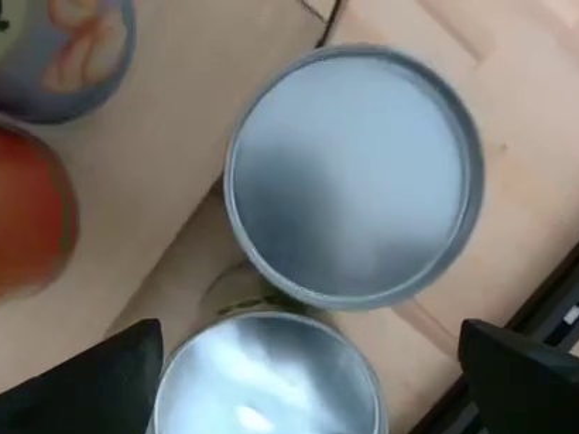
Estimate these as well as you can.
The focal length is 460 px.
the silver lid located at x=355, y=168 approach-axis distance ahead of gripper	2.3 centimetres
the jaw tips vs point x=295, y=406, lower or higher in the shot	higher
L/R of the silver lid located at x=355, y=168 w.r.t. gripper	right
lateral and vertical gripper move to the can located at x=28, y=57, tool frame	7.2 centimetres left and 6.3 centimetres up
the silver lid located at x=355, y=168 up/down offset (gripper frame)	3.5 centimetres up
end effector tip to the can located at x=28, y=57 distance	9.9 centimetres
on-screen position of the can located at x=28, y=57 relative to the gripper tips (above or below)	above
